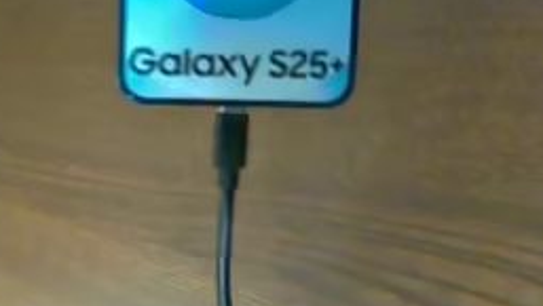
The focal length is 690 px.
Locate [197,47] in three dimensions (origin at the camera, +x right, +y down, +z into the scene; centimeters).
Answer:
(-2.4, -3.3, 21.7)

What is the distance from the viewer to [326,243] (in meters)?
0.311

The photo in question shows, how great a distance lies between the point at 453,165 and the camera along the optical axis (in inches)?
11.45

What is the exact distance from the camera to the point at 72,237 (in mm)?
406

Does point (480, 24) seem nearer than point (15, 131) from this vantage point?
Yes

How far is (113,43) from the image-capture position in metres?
0.435

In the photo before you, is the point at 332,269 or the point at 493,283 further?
the point at 332,269

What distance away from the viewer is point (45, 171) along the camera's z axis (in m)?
0.439

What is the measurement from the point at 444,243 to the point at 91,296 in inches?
7.90

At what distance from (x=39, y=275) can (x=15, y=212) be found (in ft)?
0.183

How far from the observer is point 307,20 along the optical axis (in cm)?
22.0

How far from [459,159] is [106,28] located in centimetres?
25.1

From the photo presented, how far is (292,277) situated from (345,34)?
13.2 centimetres

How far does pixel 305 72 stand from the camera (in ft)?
0.729

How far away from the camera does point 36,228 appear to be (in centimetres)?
42.8

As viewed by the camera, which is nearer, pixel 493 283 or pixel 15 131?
pixel 493 283

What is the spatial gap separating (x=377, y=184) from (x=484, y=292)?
6.1cm

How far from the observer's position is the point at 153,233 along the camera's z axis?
0.371 metres

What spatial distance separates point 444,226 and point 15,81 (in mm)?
337

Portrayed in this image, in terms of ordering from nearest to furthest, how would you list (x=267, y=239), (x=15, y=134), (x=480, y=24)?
(x=480, y=24) → (x=267, y=239) → (x=15, y=134)

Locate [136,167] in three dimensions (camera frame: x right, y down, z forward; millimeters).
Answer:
(-79, 9, 391)

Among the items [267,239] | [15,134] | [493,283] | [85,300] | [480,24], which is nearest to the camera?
[493,283]

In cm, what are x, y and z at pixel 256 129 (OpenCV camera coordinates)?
(-0.9, -1.2, 35.0)
